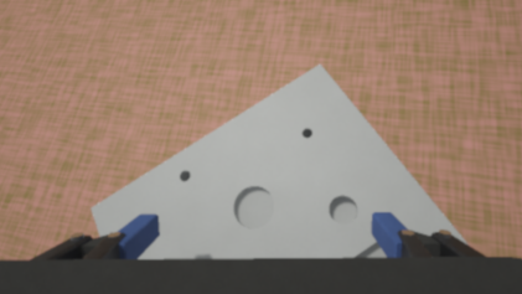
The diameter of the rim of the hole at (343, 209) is 0.017 meters.
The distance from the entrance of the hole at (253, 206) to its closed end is 0.005 meters.
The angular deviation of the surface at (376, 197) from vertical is 90°.
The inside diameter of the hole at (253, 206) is 0.026 meters.
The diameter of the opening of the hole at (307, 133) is 0.007 meters.
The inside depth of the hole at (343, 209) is 0.007 meters.
